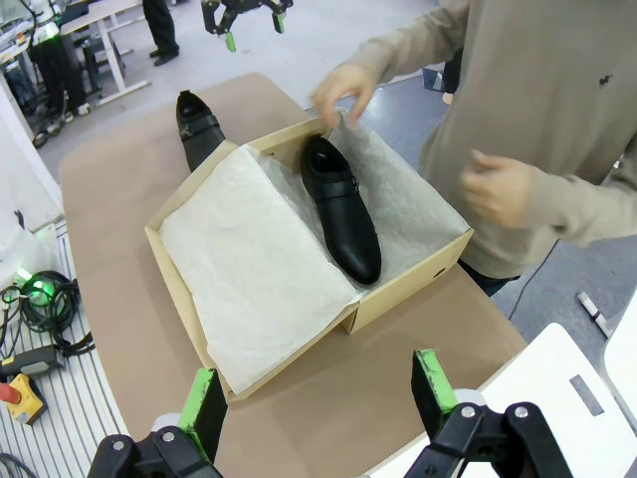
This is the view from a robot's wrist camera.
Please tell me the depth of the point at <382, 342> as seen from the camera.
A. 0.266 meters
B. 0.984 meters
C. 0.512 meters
C. 0.512 meters
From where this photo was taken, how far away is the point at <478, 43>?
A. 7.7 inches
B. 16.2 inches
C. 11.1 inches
B. 16.2 inches
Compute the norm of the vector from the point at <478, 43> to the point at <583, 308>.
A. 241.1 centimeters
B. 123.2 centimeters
B. 123.2 centimeters
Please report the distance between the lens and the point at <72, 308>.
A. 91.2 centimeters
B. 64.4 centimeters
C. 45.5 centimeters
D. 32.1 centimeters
B. 64.4 centimeters
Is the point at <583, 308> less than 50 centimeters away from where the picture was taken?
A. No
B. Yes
A. No
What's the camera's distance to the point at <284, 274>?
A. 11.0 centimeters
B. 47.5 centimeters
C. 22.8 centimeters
B. 47.5 centimeters
